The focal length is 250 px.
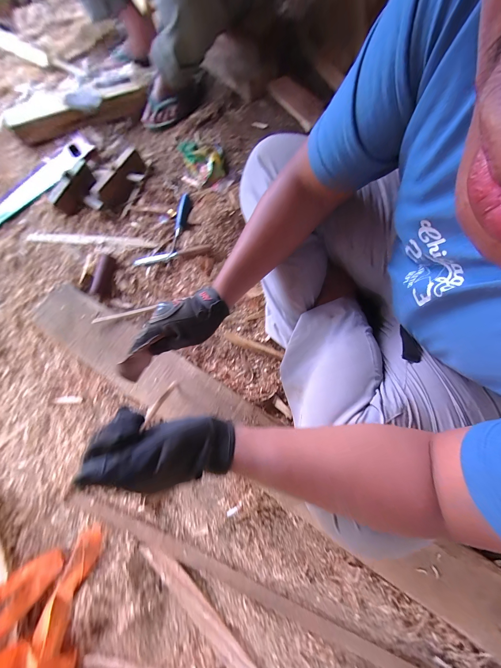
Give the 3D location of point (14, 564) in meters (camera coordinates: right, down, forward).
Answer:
(-0.458, 0.446, 0.481)

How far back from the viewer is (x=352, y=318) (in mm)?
438

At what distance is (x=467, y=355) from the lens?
0.258 m

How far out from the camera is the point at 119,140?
0.812 m

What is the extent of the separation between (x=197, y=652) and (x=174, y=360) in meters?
0.537

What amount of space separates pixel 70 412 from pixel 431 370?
72.8 centimetres

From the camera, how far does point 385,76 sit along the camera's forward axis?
0.714 ft

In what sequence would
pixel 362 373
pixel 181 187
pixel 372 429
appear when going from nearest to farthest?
pixel 372 429
pixel 362 373
pixel 181 187

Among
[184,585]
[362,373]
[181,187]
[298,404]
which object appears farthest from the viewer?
[181,187]

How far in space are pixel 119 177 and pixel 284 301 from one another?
623mm

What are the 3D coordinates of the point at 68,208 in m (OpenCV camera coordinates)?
(-0.505, -0.348, 0.690)

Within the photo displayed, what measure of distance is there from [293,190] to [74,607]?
0.829 m

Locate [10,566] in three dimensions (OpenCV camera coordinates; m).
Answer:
(-0.460, 0.446, 0.476)

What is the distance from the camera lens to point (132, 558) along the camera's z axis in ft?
1.604

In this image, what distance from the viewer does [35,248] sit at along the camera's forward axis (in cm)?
67.4

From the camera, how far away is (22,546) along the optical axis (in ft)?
1.640

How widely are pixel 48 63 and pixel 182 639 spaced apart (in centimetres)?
179.2

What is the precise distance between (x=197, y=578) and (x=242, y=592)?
0.296 feet

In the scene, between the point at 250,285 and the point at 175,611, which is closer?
the point at 250,285

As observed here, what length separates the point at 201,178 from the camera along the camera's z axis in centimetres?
71.6

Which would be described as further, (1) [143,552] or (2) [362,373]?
(1) [143,552]

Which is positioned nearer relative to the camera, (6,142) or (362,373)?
(362,373)

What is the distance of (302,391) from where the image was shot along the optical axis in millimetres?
419
